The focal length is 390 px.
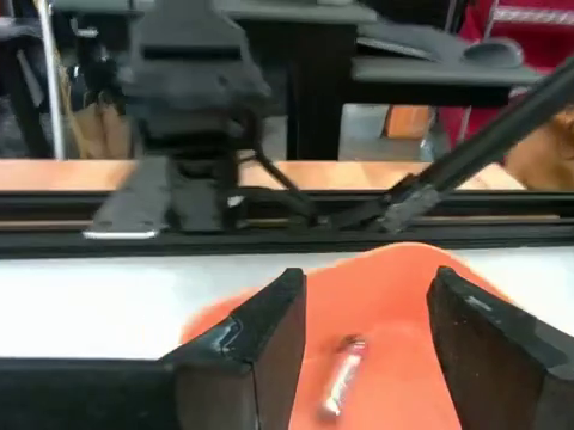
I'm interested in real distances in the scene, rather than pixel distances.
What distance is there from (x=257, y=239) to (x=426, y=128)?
2223 millimetres

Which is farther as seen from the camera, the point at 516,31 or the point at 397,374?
the point at 516,31

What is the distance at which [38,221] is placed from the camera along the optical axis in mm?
321

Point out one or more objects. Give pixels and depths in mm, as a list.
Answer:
- battery [341,374]: 198 mm
- orange tray [395,346]: 218 mm

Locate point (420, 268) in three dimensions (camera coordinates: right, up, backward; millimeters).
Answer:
(77, -30, -215)

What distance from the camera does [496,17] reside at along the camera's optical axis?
1.49 metres

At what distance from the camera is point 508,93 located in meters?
0.63

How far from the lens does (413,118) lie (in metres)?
2.26

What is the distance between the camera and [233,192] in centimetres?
29.6

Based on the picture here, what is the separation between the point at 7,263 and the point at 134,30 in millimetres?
185

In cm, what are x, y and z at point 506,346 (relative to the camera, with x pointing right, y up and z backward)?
(3.7, -2.2, -6.2)

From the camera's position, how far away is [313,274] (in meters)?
0.20

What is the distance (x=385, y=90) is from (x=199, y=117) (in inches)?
17.57

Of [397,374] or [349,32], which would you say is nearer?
[397,374]

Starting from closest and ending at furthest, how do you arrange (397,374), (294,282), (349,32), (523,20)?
(294,282), (397,374), (349,32), (523,20)

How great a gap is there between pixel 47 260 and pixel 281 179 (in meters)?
0.18

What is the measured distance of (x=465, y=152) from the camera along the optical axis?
0.889 feet

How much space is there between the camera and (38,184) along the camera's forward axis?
15.12 inches
